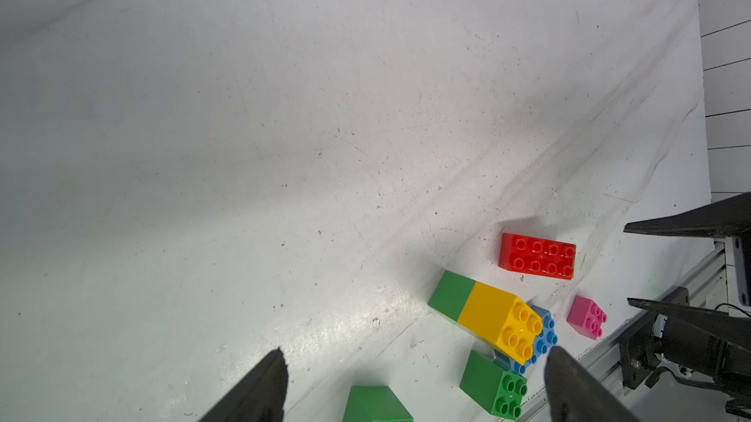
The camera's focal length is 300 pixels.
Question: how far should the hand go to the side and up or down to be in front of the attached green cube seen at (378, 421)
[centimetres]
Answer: left: 1.6, then down: 11.6

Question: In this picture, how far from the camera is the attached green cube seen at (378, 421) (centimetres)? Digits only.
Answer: 18.7

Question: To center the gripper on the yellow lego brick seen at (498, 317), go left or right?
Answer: right

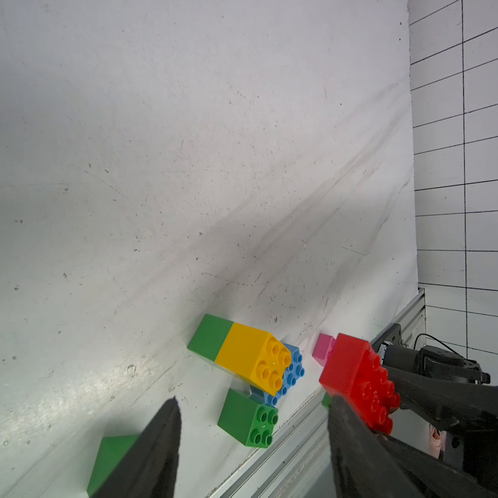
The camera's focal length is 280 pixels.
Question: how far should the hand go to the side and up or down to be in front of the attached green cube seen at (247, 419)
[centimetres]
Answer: right: 0.4, then down: 14.0

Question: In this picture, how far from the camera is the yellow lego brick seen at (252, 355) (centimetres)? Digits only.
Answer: 18.8

